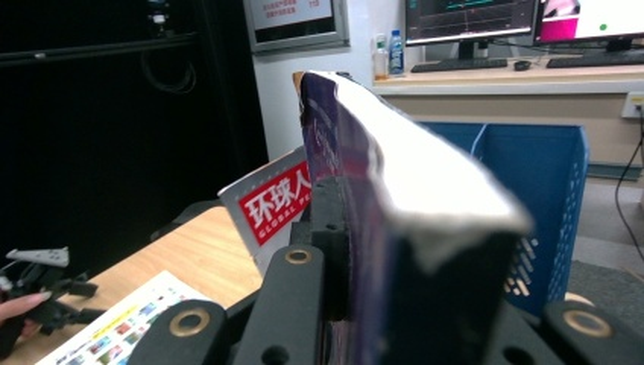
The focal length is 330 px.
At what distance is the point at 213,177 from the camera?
1.96 metres

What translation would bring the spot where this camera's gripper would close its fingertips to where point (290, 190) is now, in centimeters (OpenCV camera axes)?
(-4.1, 0.3, 23.8)

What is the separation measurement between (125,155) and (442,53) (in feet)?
6.08

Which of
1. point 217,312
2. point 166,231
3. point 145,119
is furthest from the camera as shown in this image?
point 166,231

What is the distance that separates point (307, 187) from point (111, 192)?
1.47 metres

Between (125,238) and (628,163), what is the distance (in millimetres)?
2148

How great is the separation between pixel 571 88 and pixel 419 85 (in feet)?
1.79

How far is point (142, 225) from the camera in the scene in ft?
5.47

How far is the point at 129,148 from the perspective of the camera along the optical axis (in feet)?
5.01

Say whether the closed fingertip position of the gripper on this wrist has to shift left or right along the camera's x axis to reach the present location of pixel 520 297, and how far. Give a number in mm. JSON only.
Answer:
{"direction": "right", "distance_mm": 245}

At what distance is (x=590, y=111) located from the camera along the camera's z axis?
47.10 inches

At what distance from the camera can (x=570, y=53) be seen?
1.50 m

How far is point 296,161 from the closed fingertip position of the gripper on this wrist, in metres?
0.25

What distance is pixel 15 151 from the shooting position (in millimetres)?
1176

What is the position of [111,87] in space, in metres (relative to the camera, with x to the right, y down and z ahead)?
(-0.897, -0.406, 1.405)

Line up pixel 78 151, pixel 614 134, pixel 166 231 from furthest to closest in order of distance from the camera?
pixel 166 231 → pixel 78 151 → pixel 614 134

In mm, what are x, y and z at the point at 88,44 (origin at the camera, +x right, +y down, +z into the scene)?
(-932, -552, 1315)

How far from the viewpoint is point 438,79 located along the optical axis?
143.8 centimetres

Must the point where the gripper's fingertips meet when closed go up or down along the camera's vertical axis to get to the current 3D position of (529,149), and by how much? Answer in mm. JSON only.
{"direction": "up", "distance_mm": 40}

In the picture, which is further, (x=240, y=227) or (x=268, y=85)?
(x=268, y=85)

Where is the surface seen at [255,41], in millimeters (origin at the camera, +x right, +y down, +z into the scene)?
(-358, -775, 1818)

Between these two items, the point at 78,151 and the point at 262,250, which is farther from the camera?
the point at 78,151

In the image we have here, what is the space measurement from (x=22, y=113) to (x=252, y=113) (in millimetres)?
906

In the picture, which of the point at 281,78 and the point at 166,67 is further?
the point at 281,78

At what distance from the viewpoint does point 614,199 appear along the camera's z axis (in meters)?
1.59

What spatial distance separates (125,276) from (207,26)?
1301 millimetres

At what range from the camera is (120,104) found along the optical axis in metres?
1.45
